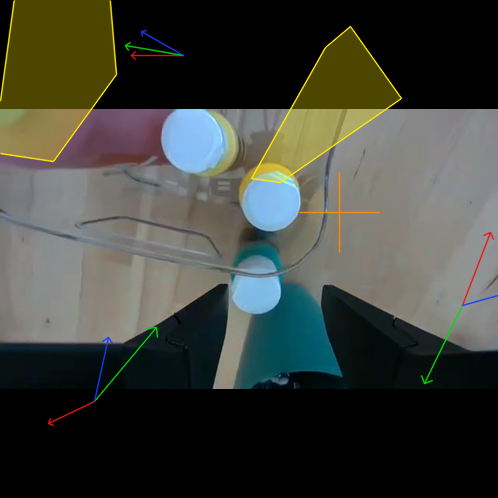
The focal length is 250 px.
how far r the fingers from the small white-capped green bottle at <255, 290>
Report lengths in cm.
2.6 cm.

